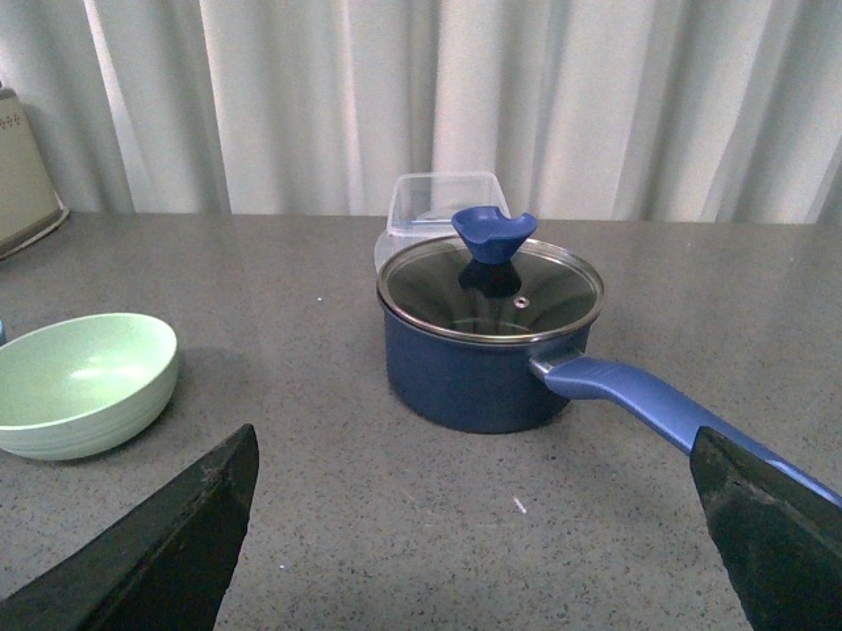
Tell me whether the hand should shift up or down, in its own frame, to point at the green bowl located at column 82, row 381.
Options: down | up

down

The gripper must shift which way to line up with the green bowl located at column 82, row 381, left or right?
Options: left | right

left

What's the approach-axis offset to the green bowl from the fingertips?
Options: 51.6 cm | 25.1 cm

25.1 cm

